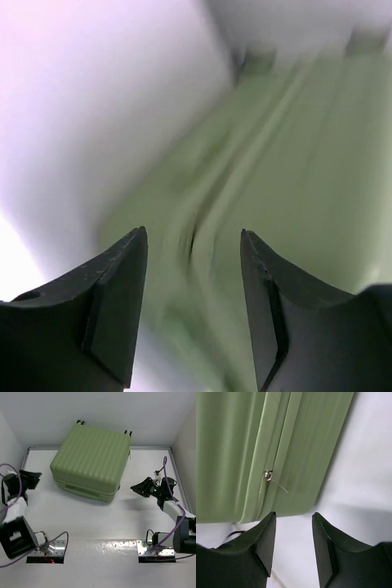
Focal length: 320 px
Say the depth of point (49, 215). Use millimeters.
277 millimetres
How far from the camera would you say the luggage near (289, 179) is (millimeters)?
299 millimetres
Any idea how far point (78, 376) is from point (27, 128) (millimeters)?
235 millimetres
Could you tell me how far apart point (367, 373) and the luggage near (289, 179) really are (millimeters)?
270 millimetres
